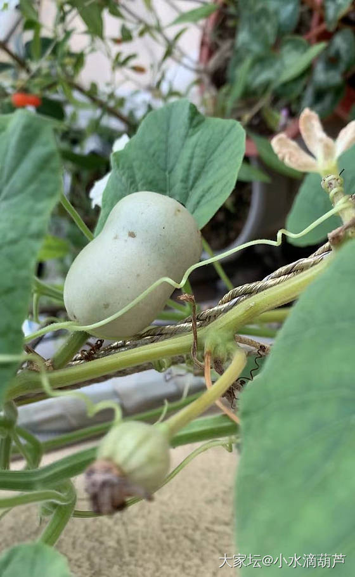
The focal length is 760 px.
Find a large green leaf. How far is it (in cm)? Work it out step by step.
Location: (179, 161)
Edges: (109, 180), (243, 143)
Size in pixels = √((243 - 109)² + (180 - 143)²) = 139 px
True size ≈ 7.3 cm
Depth = focal length × true size / size in pixels = 760 × 7.3 / 139 = 39.9 cm
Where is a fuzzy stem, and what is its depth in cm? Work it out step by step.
Location: (174, 343)
Edges: (6, 399), (328, 262)
Size in pixels = √((328 - 6)² + (399 - 262)²) = 350 px
True size ≈ 14.8 cm
Depth = focal length × true size / size in pixels = 760 × 14.8 / 350 = 32.1 cm
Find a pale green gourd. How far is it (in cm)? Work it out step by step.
Location: (131, 263)
Edges: (83, 324), (179, 203)
Size in pixels = √((179 - 83)² + (324 - 203)²) = 154 px
True size ≈ 6.8 cm
Depth = focal length × true size / size in pixels = 760 × 6.8 / 154 = 33.6 cm
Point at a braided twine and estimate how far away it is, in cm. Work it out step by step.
Location: (205, 314)
Edges: (71, 364), (330, 250)
Size in pixels = √((330 - 71)² + (364 - 250)²) = 283 px
True size ≈ 12.2 cm
Depth = focal length × true size / size in pixels = 760 × 12.2 / 283 = 32.8 cm
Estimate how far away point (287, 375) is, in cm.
25.0
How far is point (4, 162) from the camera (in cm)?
29.4
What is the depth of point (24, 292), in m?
0.28
